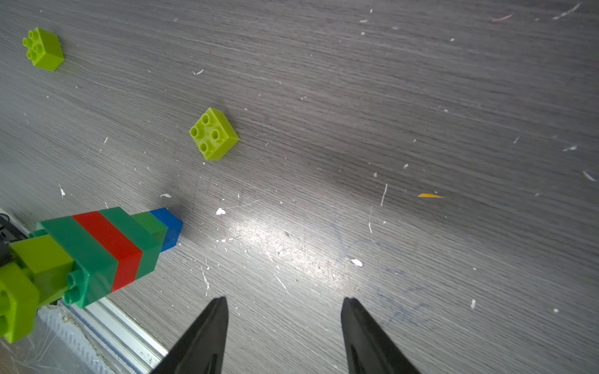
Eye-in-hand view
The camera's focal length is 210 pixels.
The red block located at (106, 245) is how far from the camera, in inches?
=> ~6.7 inches
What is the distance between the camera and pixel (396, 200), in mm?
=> ~160 millimetres
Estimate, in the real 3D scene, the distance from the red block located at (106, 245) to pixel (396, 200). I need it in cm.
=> ~23.3 centimetres
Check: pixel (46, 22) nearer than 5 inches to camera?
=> no
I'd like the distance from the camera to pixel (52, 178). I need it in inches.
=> ~13.0 inches
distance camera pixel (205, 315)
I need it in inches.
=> ~3.1 inches
